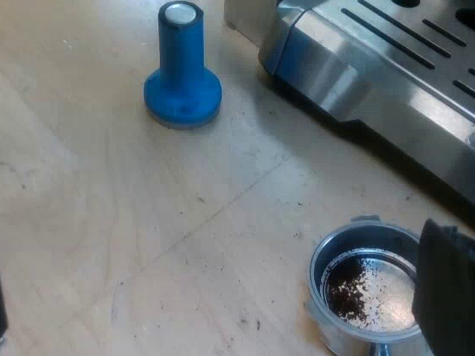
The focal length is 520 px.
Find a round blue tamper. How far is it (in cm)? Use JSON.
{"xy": [182, 91], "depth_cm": 31.9}
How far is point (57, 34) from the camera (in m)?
0.388
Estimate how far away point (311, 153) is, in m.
0.323
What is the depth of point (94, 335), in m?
0.251
